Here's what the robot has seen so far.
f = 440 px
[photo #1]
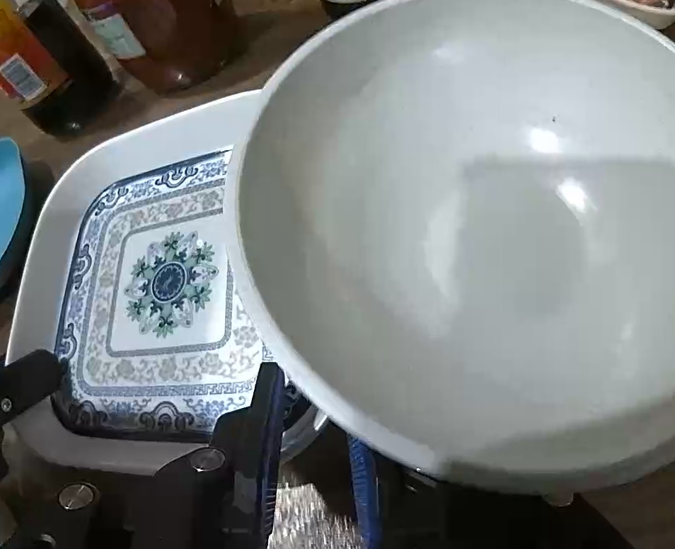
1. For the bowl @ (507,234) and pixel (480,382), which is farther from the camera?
The bowl @ (507,234)
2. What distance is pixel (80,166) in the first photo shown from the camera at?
184 mm
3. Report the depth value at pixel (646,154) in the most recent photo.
111 mm
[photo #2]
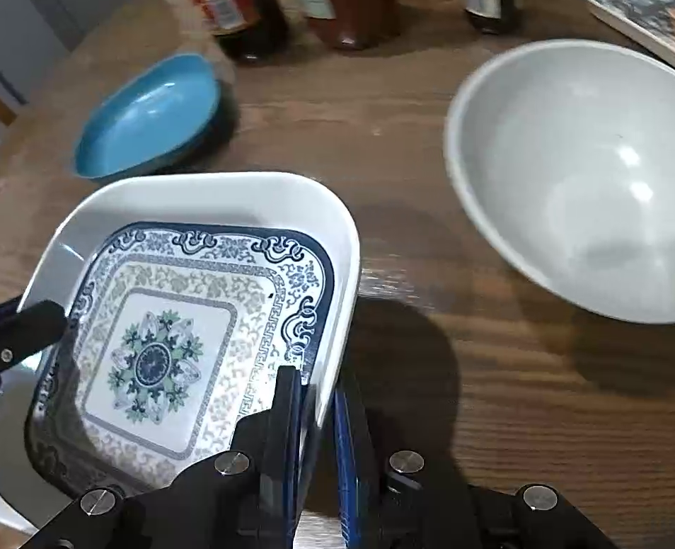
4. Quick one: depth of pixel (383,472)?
79 mm
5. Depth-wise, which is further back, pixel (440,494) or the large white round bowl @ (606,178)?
The large white round bowl @ (606,178)
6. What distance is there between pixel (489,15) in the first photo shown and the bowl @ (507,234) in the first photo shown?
73 mm
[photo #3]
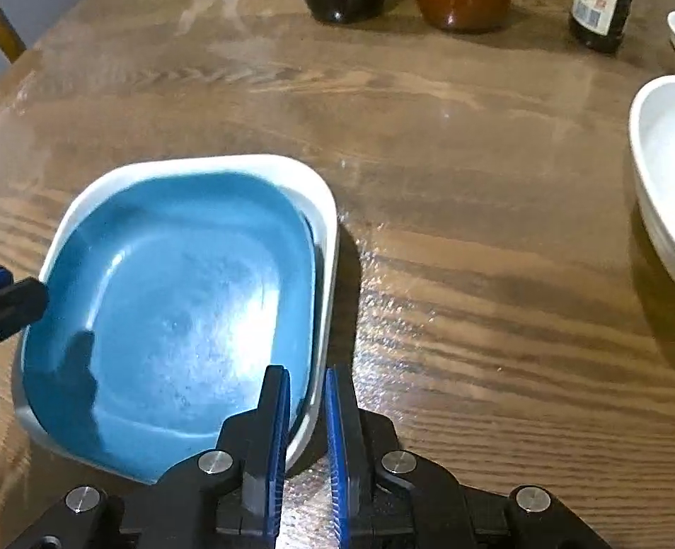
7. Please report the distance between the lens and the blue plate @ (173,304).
172 mm
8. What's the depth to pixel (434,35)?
270 mm
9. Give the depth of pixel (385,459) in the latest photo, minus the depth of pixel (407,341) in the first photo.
-34 mm
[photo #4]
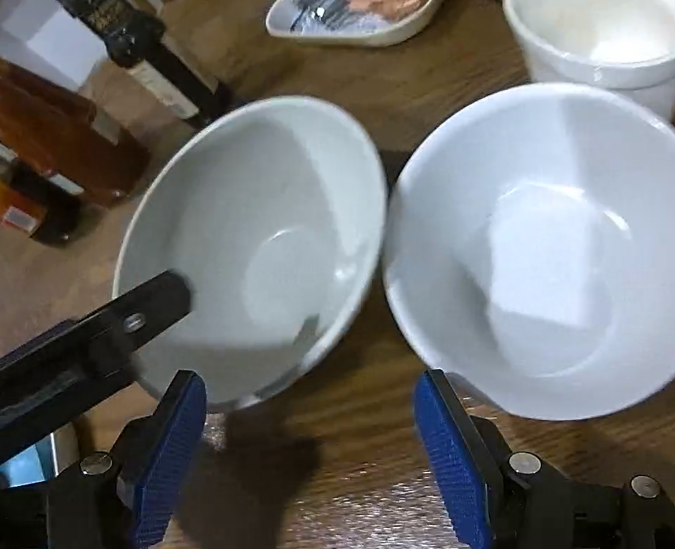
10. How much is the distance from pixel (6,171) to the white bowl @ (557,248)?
406 mm
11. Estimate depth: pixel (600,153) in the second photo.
189 mm
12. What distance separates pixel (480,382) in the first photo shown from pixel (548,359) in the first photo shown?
24 mm
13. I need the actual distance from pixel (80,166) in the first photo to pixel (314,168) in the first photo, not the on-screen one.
137 mm
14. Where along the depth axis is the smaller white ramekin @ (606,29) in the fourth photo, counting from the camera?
153 mm
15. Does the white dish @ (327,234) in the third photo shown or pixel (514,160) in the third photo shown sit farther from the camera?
Pixel (514,160) in the third photo shown
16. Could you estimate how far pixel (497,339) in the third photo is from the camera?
172 mm
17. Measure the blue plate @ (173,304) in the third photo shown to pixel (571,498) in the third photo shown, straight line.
180 mm
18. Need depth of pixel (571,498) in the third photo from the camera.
137 mm
